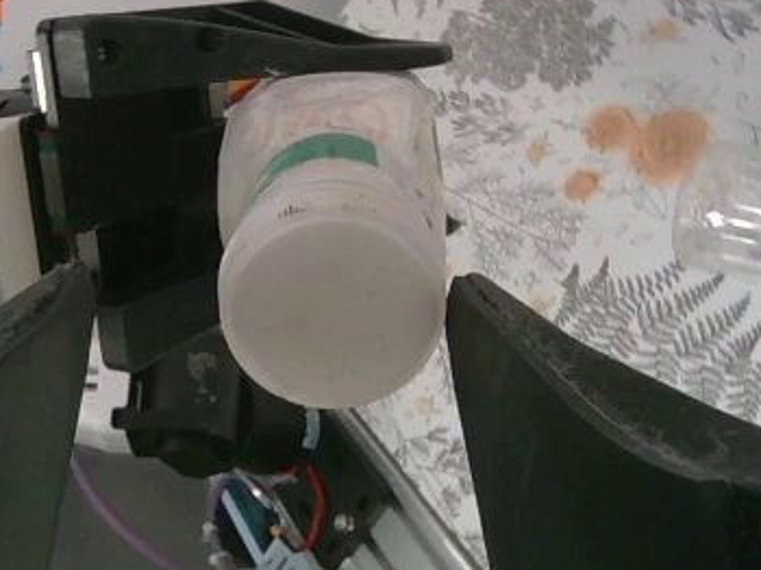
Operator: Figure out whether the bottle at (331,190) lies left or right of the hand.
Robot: right
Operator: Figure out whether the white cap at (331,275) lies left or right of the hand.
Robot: right
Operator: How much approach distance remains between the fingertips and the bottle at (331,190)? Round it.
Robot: 0.01 m
